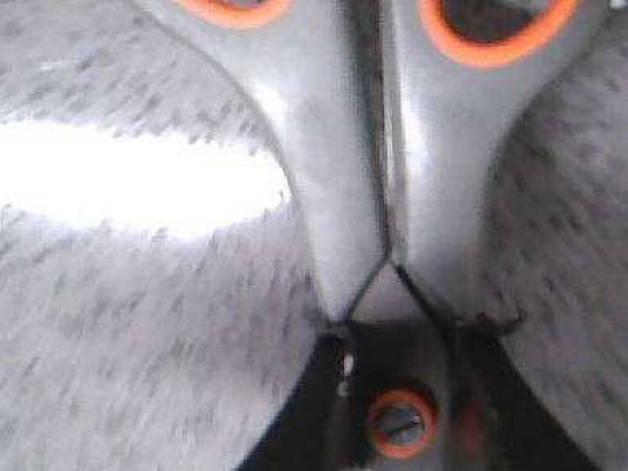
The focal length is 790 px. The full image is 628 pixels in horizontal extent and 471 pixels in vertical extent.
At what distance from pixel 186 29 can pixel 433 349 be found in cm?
5.5

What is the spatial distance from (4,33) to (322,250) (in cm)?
7.4

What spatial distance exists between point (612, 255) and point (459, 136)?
0.052 metres

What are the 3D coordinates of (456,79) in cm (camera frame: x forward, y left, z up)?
(10.7, -2.0, 2.2)

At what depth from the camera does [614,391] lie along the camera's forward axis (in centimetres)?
15.0

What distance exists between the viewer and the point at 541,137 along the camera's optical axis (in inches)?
5.49

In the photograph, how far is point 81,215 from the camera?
15.3 centimetres

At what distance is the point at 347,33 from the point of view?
0.345ft

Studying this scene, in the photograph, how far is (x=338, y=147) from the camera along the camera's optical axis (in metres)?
0.110

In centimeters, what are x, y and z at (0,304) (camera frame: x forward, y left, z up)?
(15.9, 5.9, -1.3)

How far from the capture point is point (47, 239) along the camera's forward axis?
0.154 metres

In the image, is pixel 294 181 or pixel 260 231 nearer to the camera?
pixel 294 181

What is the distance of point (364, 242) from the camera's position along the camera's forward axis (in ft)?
0.375

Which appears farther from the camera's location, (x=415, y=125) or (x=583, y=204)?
(x=583, y=204)

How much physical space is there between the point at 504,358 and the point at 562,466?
0.023 m

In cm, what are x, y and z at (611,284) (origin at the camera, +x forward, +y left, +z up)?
(14.5, -5.6, -0.9)

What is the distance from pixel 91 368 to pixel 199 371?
0.068 feet

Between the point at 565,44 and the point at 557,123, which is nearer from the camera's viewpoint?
the point at 565,44

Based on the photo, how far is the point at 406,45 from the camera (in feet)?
0.344

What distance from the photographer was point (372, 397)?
0.115 meters

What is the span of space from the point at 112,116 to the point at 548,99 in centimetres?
7.9
